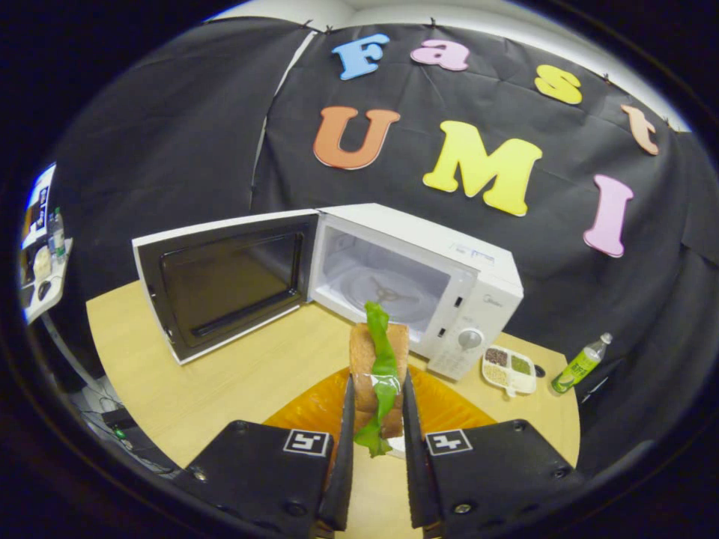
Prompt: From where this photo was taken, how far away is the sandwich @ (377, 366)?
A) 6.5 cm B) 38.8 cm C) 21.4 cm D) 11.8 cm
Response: D)

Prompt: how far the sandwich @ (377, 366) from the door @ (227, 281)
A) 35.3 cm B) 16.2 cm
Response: A)

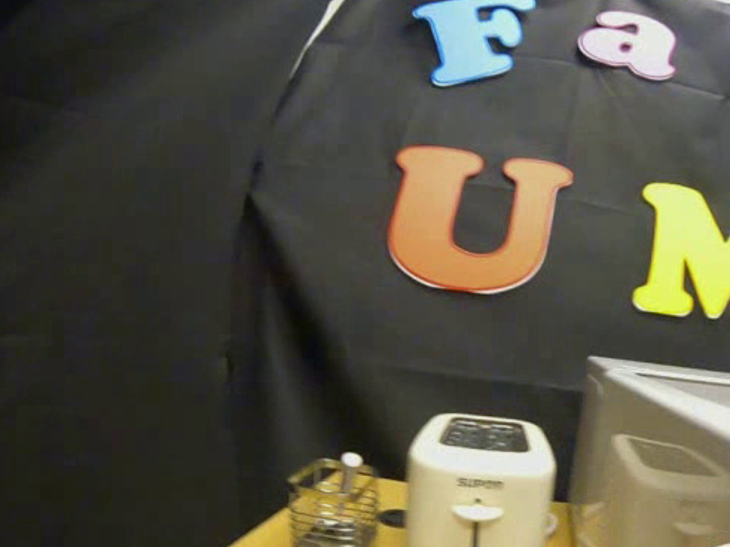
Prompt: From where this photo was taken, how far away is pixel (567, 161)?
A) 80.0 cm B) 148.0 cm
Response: A)

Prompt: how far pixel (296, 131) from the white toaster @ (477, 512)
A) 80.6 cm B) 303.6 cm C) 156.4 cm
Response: A)

